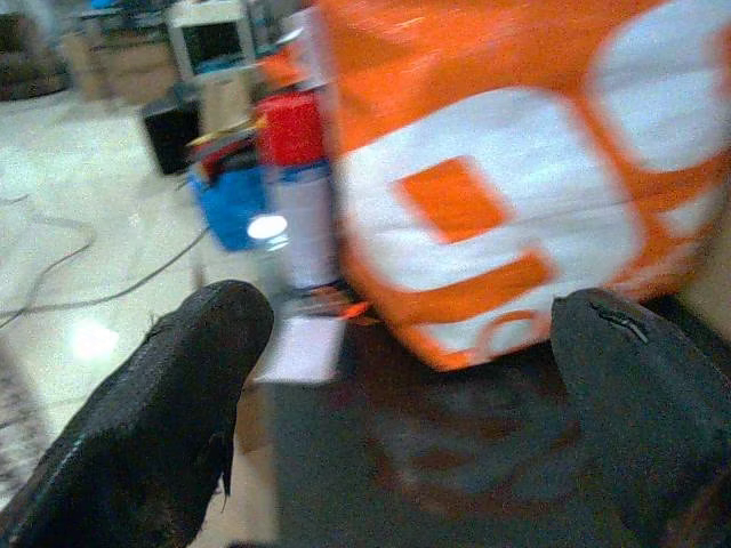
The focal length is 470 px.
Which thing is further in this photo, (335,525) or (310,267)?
(310,267)

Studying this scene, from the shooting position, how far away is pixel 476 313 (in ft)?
1.167

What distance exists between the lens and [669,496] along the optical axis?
0.066 metres

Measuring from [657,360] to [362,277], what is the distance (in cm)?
34.0

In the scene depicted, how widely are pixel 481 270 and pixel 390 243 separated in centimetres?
6.8

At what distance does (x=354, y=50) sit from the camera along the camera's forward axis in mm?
277

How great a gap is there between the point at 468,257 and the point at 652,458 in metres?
0.264

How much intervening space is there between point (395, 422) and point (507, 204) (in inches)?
7.48

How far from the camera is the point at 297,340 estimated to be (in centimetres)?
43.9

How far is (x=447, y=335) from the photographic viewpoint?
372mm

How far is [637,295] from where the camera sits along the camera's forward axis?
392 millimetres

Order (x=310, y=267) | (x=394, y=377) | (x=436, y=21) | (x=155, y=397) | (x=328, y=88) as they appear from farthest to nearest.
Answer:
(x=310, y=267) > (x=394, y=377) > (x=328, y=88) > (x=436, y=21) > (x=155, y=397)

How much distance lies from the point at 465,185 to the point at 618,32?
118 mm

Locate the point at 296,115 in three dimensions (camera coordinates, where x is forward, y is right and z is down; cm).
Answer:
(36.8, -5.8, -12.7)

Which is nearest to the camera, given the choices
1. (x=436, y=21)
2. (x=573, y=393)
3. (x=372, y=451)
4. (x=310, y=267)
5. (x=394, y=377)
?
(x=573, y=393)

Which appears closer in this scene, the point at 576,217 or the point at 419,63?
the point at 419,63

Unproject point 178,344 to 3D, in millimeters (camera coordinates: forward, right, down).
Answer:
(70, -29, 10)

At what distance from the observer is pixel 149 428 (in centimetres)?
6.1

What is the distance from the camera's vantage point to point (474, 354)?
0.380 m

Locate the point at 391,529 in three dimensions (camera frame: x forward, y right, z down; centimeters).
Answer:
(30.7, 1.4, 16.9)

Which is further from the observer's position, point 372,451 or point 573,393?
point 372,451

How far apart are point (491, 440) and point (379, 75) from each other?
0.879 ft

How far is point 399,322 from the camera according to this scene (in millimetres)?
385
